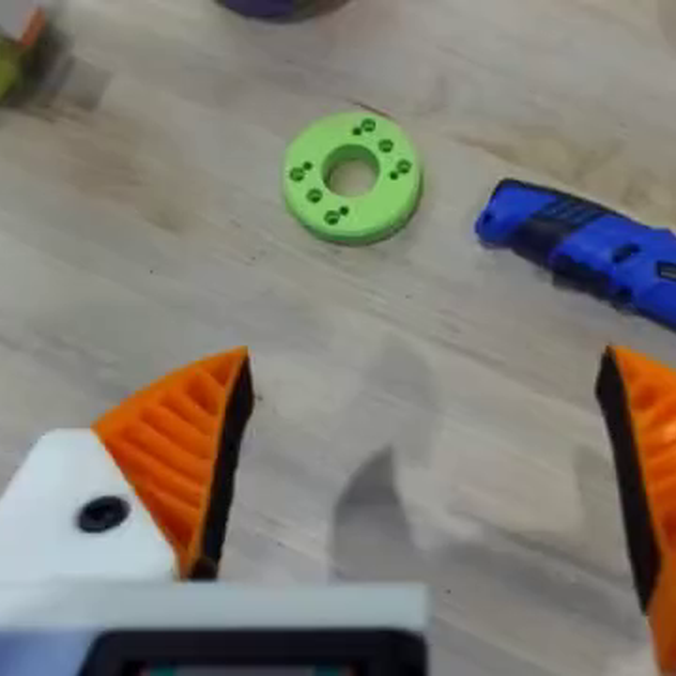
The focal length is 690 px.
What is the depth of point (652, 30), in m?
0.492
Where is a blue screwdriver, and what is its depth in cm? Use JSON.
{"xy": [613, 256], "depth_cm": 40.7}
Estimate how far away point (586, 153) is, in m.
0.467
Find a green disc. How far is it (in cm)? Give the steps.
Pixel: (350, 218)
Endpoints: (282, 178), (421, 178)
Size in pixels = 421 − 282 = 139 px
Physical size ≈ 9.0 cm
Distance from the camera = focal length × physical size / size in pixels = 690 × 9.0 / 139 = 44.7 cm
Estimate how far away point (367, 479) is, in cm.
41.5
